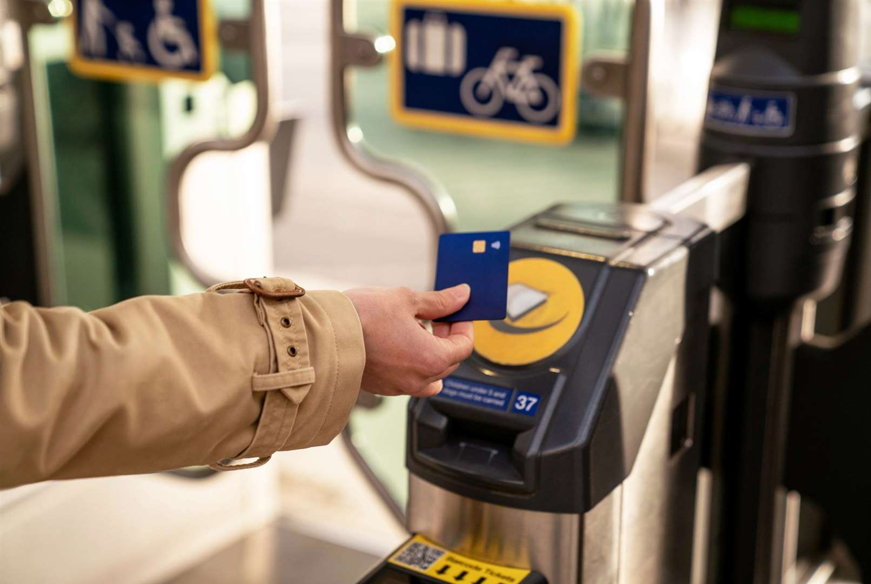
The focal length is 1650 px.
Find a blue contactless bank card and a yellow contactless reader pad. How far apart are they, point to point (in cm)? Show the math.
Blue contactless bank card: at (475, 273), depth ≈ 127.0 cm
Yellow contactless reader pad: at (533, 314), depth ≈ 133.3 cm
Gap across the image ≈ 5.8 cm
Depth gap = 133.3 - 127.0 = 6.3 cm
Straight-line distance = √(gap across the image² + depth gap²) = √(5.8² + 6.3²) = 8.6 cm
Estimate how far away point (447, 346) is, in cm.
126.1
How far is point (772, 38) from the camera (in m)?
1.563
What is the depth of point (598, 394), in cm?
126.6
